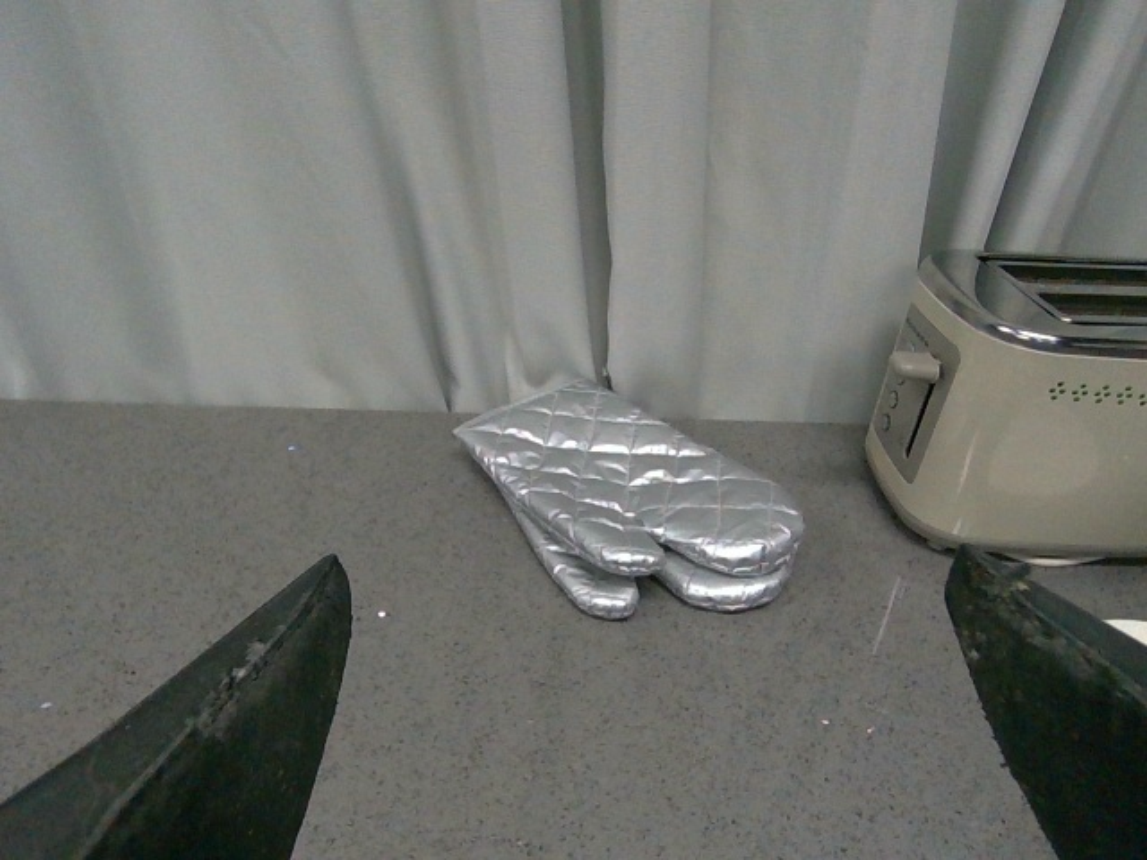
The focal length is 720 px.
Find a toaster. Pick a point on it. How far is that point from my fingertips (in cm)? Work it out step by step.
Where the fingertips would meet: pixel (645, 570), depth ≈ 10.2 cm
Toaster: pixel (1006, 443), depth ≈ 46.6 cm
Forward = object depth − fingertip depth = 46.6 − 10.2 = 36.4 cm
Right of the fingertips ≈ 27.4 cm
Down from the fingertips ≈ -1.7 cm
Distance = √(forward² + right² + down²) = √(36.4² + 27.4² + (-1.7)²) = 45.6 cm
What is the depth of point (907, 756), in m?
0.388
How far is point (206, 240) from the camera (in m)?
0.605
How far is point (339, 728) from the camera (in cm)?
39.5
